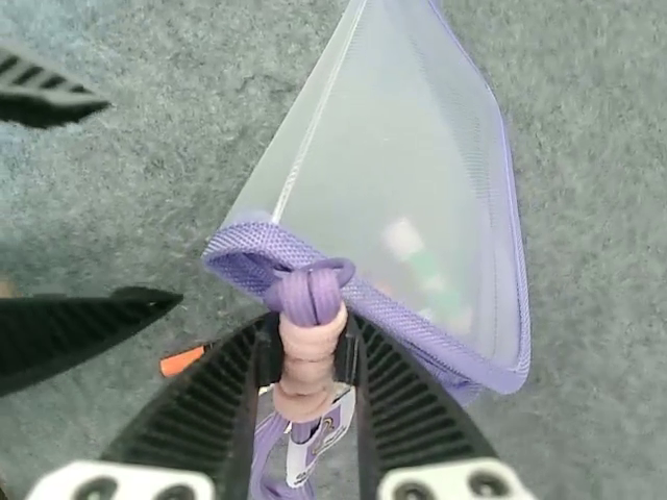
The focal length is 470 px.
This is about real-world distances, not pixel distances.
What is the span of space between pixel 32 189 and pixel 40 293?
0.188ft

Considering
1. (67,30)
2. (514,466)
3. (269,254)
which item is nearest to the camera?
(269,254)

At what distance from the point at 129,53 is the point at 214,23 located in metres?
0.051

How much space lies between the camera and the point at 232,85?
0.280 meters

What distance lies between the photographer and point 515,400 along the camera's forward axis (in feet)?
1.014

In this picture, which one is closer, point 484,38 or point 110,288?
point 110,288

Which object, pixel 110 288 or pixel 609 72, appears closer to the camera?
pixel 110 288

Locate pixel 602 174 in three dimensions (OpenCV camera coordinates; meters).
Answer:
(0.180, -0.053, 0.327)

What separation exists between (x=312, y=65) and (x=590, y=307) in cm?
24.5

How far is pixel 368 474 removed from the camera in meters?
0.082

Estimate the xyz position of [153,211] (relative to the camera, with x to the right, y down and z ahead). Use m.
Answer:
(-0.109, -0.022, 0.270)

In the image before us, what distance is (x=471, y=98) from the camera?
30.4 centimetres

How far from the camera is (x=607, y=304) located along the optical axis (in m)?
0.325

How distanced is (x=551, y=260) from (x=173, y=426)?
28.9 cm

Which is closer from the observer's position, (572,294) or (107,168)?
(107,168)

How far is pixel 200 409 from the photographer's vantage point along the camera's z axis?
91 millimetres

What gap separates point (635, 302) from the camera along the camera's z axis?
329 millimetres

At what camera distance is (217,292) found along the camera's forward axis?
0.276 m

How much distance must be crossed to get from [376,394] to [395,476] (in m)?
0.023

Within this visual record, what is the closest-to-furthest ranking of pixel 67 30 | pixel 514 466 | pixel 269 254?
pixel 269 254, pixel 67 30, pixel 514 466

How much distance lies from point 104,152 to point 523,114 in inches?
10.34

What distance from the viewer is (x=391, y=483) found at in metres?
0.075

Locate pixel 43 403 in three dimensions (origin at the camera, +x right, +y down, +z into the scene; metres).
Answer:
(-0.165, 0.084, 0.258)
